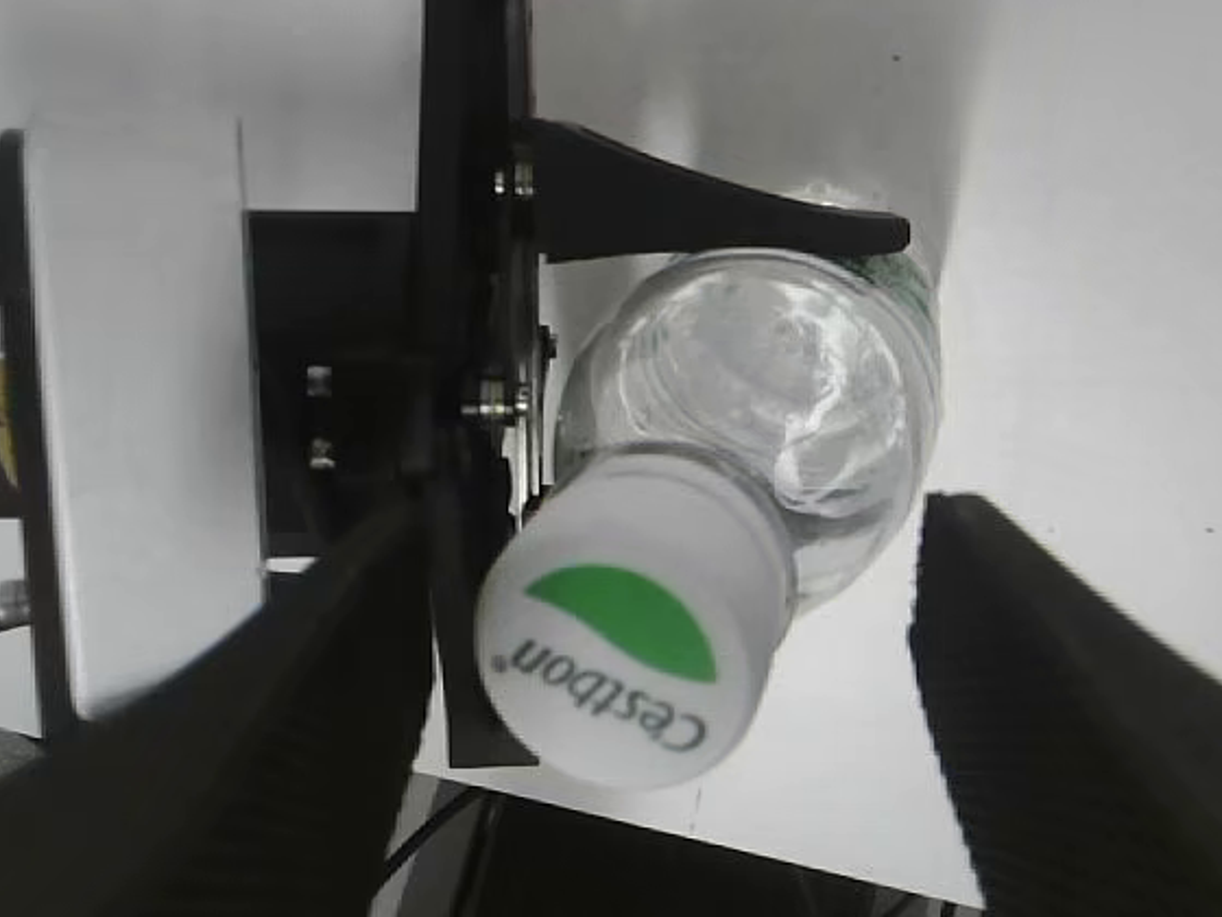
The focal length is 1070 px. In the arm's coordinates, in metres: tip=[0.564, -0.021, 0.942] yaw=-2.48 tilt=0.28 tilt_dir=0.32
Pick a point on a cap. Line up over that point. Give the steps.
Cap: at (633, 612)
Going straight down, the gripper lands at: (675, 578)
Offset right in the picture ≈ -0.002 m
Offset up in the picture ≈ 0.002 m
Picture right, in the arm's axes = (cos(yaw), sin(yaw)) = (cos(-2.48), sin(-2.48)) = (-0.789, -0.614)
Picture up, in the arm's axes = (-sin(yaw), cos(yaw)) = (0.614, -0.789)
Move = offset right * picture right + offset up * picture up = -0.002 * (-0.789, -0.614) + 0.002 * (0.614, -0.789) = (0.003, 0.000) m
Goal = tip + move = (0.564, -0.021) + (0.003, 0.000) = (0.567, -0.021) m
Distance to move = sqrt(0.003^2 + 0.000^2) = 0.003 m
Lined up before moving (within 0.02 m)? 0.003 < 0.02, so yes
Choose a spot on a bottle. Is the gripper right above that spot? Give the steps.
Bottle: at (747, 426)
Going straight down, the gripper lands at: (675, 578)
Offset right in the picture ≈ -0.002 m
Offset up in the picture ≈ -0.005 m (measured in the arm's xy plane; from this camera angle, the point appears above the landing spot)
Picture right, in the arm's axes = (cos(yaw), sin(yaw)) = (cos(-2.48), sin(-2.48)) = (-0.789, -0.614)
Picture up, in the arm's axes = (-sin(yaw), cos(yaw)) = (0.614, -0.789)
Move = offset right * picture right + offset up * picture up = -0.002 * (-0.789, -0.614) + (-0.005) * (0.614, -0.789) = (-0.001, 0.005) m
Goal = tip + move = (0.564, -0.021) + (-0.001, 0.005) = (0.563, -0.016) m
Distance to move = sqrt((-0.001)^2 + 0.005^2) = 0.005 m
Lined up (within 0.02 m)? 0.005 < 0.02, so yes
